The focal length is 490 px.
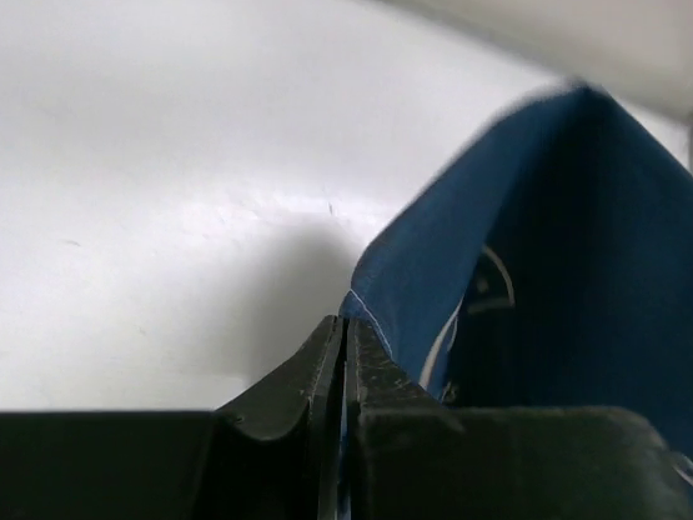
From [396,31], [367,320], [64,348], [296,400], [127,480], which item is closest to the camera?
[127,480]

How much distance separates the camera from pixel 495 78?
543 millimetres

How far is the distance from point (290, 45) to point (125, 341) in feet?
0.962

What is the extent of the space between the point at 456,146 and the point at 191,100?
26.2cm

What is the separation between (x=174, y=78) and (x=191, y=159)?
0.069 m

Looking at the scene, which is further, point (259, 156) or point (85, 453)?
point (259, 156)

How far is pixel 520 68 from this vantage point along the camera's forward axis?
0.561 metres

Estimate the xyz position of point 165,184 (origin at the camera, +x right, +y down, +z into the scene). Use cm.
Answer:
(-14.4, -6.0, 39.5)

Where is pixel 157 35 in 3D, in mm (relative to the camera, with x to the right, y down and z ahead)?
(-154, -183, 408)

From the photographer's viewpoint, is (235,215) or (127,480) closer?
(127,480)

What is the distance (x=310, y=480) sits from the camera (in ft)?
0.255

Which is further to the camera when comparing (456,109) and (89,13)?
(456,109)

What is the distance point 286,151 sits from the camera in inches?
17.21

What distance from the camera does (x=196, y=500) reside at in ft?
0.125

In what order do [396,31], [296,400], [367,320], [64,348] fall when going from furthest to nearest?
[396,31]
[64,348]
[367,320]
[296,400]

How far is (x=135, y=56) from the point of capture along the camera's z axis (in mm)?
399

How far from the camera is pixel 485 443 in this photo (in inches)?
1.24

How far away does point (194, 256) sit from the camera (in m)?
0.396

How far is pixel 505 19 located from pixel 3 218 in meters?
0.500

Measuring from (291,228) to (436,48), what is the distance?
0.258 metres

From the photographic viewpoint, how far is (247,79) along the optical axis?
43.2cm

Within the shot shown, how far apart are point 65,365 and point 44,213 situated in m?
0.111

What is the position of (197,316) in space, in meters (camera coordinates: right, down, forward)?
(-0.118, 0.045, 0.391)
